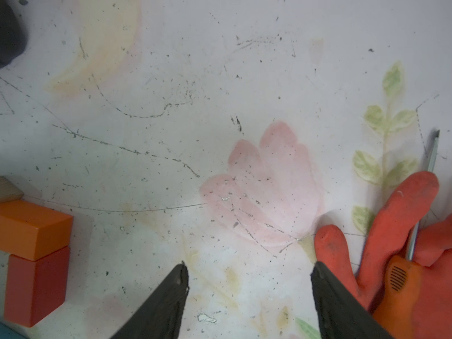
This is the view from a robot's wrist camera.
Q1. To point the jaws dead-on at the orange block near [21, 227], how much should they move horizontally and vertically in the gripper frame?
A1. left 19.5 cm; down 2.9 cm

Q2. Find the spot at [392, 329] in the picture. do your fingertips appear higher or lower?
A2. higher

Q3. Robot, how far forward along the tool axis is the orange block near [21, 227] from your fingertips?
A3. 6.0 cm

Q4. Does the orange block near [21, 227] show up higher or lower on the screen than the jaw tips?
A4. higher

